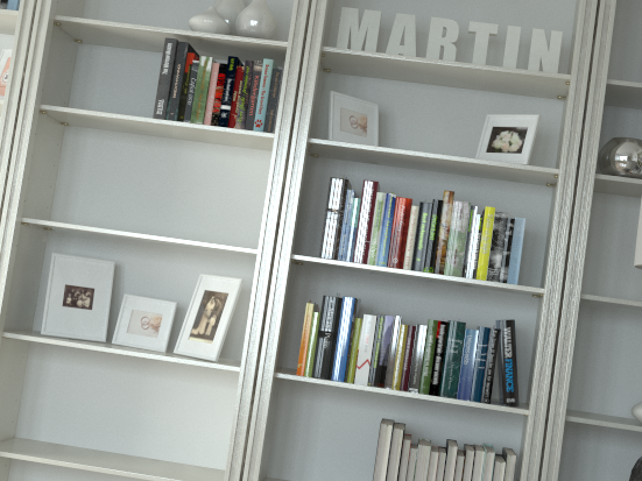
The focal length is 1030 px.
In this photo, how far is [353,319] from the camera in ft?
11.6

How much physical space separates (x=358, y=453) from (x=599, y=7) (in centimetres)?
180

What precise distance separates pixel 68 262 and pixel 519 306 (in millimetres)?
1666

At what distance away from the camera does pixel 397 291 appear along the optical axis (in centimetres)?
384

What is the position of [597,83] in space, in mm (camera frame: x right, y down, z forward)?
(927, -528, 3452)

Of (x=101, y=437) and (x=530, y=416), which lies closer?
(x=530, y=416)

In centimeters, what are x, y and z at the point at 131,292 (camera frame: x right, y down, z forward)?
(-72, 20, 394)

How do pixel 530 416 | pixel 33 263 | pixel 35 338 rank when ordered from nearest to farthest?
1. pixel 530 416
2. pixel 35 338
3. pixel 33 263

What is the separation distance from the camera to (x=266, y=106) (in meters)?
3.61

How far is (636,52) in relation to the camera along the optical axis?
12.5 ft

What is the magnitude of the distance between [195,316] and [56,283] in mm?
526

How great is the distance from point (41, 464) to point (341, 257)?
4.65ft

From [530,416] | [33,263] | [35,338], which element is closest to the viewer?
[530,416]

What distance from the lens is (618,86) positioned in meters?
3.51

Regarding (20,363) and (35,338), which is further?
(20,363)

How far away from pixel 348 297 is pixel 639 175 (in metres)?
1.06

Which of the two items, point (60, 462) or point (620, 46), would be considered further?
point (620, 46)

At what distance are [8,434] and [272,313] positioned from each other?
117cm

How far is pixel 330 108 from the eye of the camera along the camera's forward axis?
3.64 m

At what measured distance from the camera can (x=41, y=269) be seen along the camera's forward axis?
3970 millimetres

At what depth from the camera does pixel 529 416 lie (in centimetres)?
339

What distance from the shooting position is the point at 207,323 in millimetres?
3693

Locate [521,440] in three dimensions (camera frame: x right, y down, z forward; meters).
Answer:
(0.73, 0.73, 3.74)
